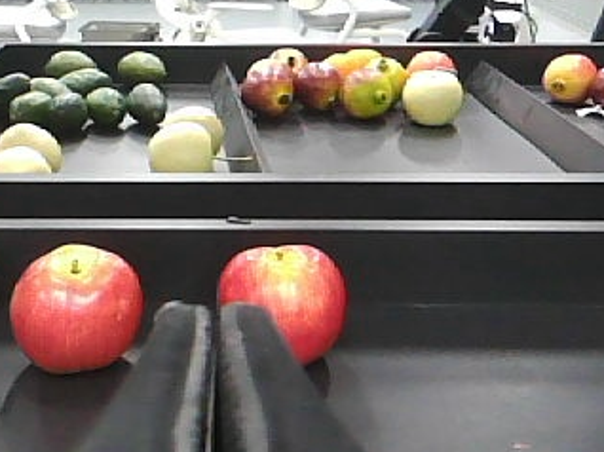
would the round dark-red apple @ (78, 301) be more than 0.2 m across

no

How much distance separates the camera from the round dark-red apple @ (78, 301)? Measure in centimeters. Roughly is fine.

67

